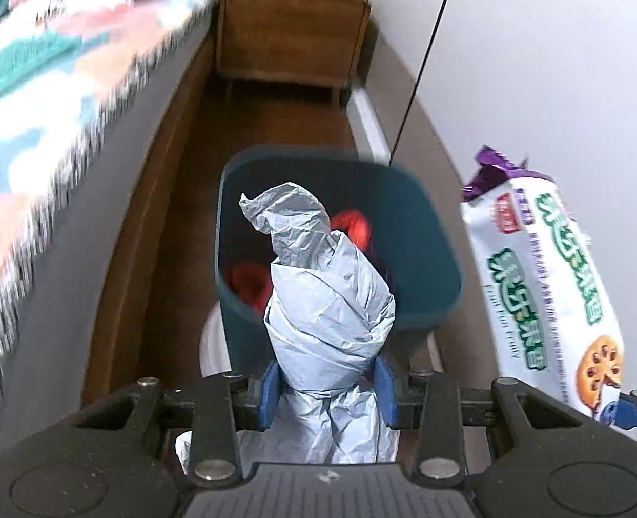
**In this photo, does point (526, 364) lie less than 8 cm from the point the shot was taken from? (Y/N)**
N

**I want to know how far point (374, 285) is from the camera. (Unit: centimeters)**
13.0

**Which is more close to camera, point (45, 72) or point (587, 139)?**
point (587, 139)

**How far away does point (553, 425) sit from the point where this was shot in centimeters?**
7.0

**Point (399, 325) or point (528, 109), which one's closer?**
point (399, 325)

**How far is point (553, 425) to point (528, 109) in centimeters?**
49.2

